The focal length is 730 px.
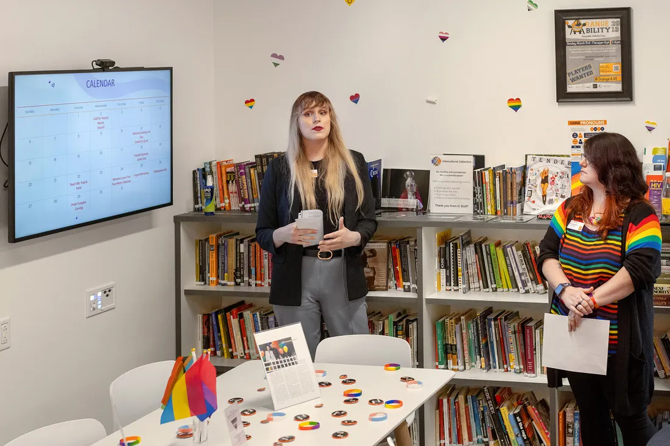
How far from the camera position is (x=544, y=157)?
378 cm

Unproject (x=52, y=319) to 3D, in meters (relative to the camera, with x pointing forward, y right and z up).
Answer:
(3.12, -1.22, -0.41)

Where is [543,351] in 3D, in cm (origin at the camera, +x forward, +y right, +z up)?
(293, 84, -52)

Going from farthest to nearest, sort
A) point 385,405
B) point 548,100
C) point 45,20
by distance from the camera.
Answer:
point 548,100 > point 45,20 > point 385,405

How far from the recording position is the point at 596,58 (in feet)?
12.2

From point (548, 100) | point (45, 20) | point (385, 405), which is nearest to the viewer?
point (385, 405)

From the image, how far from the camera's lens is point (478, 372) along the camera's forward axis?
3.77 metres

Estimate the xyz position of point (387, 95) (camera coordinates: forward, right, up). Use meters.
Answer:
(4.11, 0.29, 0.72)

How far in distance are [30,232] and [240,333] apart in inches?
61.9

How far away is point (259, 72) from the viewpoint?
4.35 m

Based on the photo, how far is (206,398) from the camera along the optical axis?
193 cm

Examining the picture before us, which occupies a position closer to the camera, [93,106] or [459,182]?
[93,106]

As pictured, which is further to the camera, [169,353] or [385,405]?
[169,353]

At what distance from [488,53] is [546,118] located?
18.5 inches

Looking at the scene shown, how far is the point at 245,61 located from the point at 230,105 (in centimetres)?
28

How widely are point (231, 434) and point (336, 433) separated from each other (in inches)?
13.6

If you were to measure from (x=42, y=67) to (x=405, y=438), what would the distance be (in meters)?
2.09

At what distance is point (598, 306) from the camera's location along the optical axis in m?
2.75

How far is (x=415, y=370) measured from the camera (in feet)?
8.87

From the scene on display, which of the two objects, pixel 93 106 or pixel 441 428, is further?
pixel 441 428

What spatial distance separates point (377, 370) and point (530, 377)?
1280mm

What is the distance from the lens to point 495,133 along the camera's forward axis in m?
3.93

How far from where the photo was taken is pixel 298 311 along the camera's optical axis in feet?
11.3
